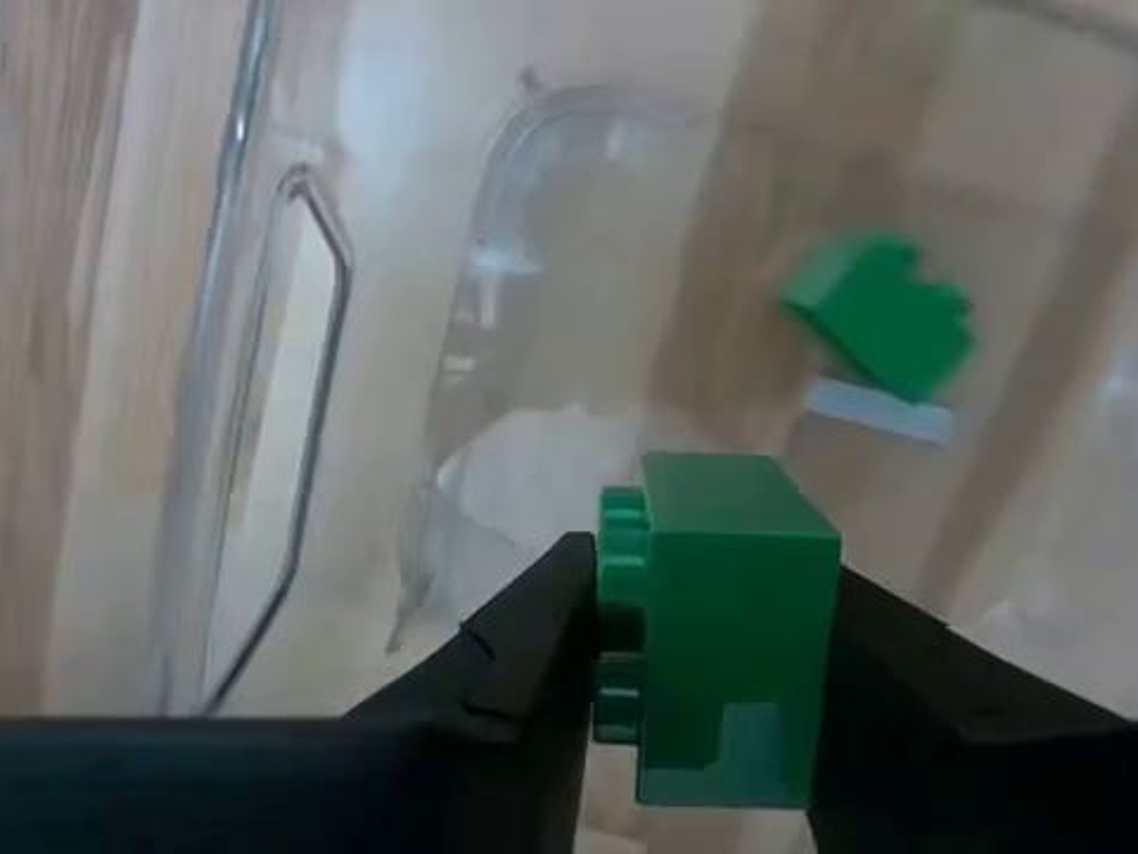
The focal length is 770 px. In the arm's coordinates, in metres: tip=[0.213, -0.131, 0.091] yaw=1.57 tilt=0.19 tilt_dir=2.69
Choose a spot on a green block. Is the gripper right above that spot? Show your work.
Green block: pixel (719, 549)
Spot straight below the gripper: (667, 568)
Error right in the image ≈ 0.000 m
Error up in the image ≈ 0.013 m
Image right, in the arm's axes = (cos(yaw), sin(yaw)) = (cos(1.57), sin(1.57)) = (0.001, 1.000)
Image up, in the arm's axes = (-sin(yaw), cos(yaw)) = (-1.000, 0.001)
Move = error right * image right + error up * image up = 0.000 * (0.001, 1.000) + 0.013 * (-1.000, 0.001) = (-0.013, 0.000) m
Goal = tip + move = (0.213, -0.131) + (-0.013, 0.000) = (0.200, -0.131) m
Length of the move = sqrt((-0.013)^2 + 0.000^2) = 0.013 m
Lined up (within 0.02 m)? 0.013 < 0.02, so yes
